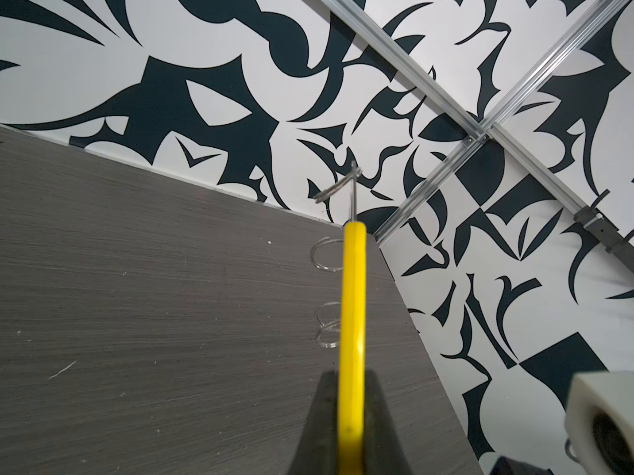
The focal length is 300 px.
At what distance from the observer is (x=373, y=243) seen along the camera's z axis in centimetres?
92.5

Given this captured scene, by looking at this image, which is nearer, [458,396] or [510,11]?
[510,11]

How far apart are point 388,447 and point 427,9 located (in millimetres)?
651

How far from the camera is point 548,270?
1.974 feet

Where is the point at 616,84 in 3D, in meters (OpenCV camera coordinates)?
(0.631, -0.301, 0.547)

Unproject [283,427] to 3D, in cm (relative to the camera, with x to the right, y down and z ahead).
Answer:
(-4.3, 24.3, 42.8)

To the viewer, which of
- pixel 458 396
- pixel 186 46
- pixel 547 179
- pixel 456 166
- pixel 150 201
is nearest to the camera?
pixel 186 46

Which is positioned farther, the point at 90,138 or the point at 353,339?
the point at 90,138

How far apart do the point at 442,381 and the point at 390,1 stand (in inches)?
31.59

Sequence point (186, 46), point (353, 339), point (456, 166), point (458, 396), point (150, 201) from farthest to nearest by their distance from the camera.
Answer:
point (456, 166)
point (458, 396)
point (150, 201)
point (186, 46)
point (353, 339)

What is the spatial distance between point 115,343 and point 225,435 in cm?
16.6

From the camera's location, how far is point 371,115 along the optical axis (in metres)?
0.652

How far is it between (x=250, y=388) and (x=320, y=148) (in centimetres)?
47.1

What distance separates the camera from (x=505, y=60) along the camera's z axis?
627mm

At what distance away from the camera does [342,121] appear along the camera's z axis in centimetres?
64.2

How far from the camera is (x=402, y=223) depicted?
36.58 inches

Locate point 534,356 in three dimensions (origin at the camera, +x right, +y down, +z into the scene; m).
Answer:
(0.465, 0.238, 0.602)

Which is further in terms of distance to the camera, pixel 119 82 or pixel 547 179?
pixel 547 179

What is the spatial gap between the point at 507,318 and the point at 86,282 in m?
0.776

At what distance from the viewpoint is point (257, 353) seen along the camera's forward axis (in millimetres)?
475

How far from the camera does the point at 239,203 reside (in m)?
0.666

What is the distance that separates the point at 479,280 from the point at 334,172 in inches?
17.50

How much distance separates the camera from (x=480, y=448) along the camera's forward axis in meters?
0.661
